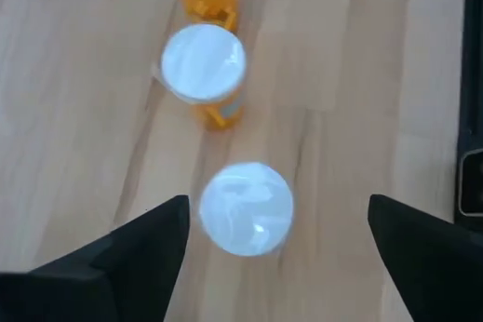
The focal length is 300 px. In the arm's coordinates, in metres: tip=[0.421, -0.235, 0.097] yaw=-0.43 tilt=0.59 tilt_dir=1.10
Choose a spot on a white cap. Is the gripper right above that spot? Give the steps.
White cap: at (246, 202)
Spot straight below the gripper: (273, 215)
Gap right in the image ≈ -0.013 m
Gap up in the image ≈ 0.006 m
Image right, in the arm's axes = (cos(yaw), sin(yaw)) = (cos(-0.43), sin(-0.43)) = (0.909, -0.417)
Image up, in the arm's axes = (-sin(yaw), cos(yaw)) = (0.417, 0.909)
Move = gap right × image right + gap up × image up = -0.013 × (0.909, -0.417) + 0.006 × (0.417, 0.909) = (-0.009, 0.011) m
Goal = tip + move = (0.421, -0.235) + (-0.009, 0.011) = (0.412, -0.224) m
Length of the move = √((-0.009)² + 0.011²) = 0.014 m
Lined up (within 0.02 m)? 0.014 < 0.02, so yes
